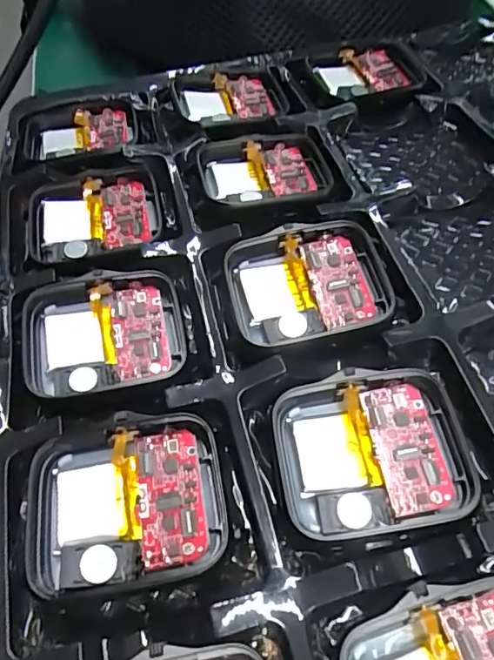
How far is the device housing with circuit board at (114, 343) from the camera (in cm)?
14.2
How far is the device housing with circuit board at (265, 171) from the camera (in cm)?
17.6
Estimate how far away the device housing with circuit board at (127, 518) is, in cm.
11.5
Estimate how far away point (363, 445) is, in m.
0.117
